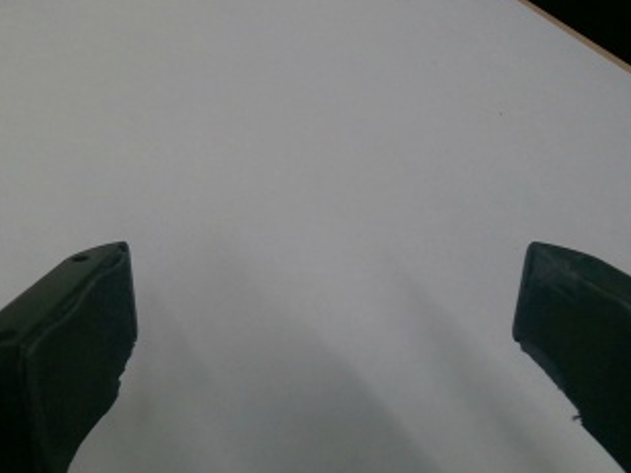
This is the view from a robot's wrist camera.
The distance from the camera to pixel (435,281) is 15.5cm.
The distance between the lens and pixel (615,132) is 27.5cm.
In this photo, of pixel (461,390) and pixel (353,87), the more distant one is pixel (353,87).
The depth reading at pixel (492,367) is 14.0cm.
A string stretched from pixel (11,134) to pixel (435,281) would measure 14.9cm.
